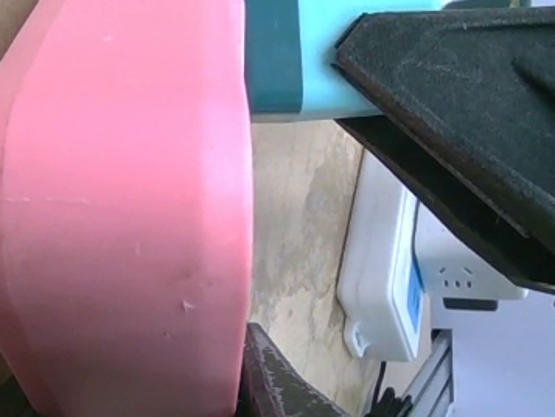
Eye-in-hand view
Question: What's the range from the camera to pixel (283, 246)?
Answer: Pixel (283, 246) sits about 30 cm away.

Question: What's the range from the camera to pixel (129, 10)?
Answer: Pixel (129, 10) sits about 10 cm away.

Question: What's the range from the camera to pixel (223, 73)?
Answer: Pixel (223, 73) sits about 8 cm away.

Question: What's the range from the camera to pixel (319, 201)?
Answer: Pixel (319, 201) sits about 34 cm away.

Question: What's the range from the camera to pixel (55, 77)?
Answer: Pixel (55, 77) sits about 8 cm away.

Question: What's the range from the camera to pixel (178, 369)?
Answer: Pixel (178, 369) sits about 9 cm away.

